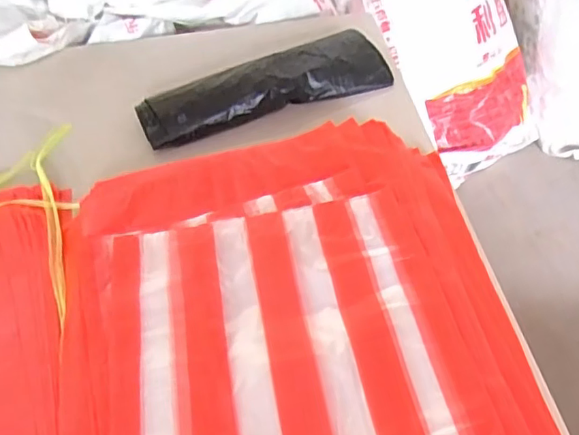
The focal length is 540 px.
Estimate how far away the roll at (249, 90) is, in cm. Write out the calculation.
Opposite edges: (140, 124), (383, 56)
Physical size ≈ 34.8 cm
Size in the image = √((383 − 140)² + (124 − 56)²) = 252 px
Distance from the camera = focal length × physical size / size in the image = 540 × 34.8 / 252 = 74.6 cm
